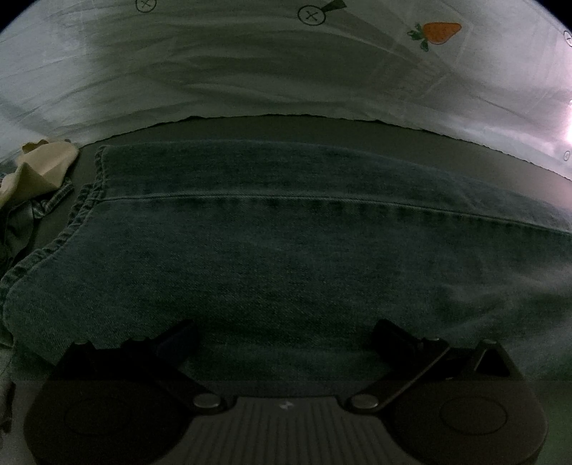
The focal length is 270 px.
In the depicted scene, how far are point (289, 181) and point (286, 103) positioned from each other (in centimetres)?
15.3

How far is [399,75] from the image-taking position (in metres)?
0.24

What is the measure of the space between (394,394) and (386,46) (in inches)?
12.45

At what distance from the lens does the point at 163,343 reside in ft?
0.33

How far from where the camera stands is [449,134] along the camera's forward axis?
0.29m

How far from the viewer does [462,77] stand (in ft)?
0.72

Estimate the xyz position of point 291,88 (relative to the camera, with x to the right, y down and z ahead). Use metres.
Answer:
(0.010, -0.201, 0.270)

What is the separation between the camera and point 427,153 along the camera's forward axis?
26.1 cm

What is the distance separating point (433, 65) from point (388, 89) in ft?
0.22

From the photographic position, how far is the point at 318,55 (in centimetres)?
23.0

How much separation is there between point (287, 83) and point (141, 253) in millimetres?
245

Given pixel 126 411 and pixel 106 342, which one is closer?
pixel 126 411

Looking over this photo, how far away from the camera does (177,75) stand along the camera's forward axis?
0.25m

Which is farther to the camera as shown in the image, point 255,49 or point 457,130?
point 457,130

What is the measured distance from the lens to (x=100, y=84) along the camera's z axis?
9.49 inches

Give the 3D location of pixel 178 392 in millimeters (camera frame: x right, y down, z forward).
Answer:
(-28, 35, 62)

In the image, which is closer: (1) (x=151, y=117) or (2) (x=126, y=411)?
(2) (x=126, y=411)

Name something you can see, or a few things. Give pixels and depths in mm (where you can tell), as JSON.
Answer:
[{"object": "blue jeans", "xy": [286, 258]}, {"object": "white sheet", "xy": [250, 72], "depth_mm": 254}, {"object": "crumpled cream cloth", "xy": [39, 168]}]
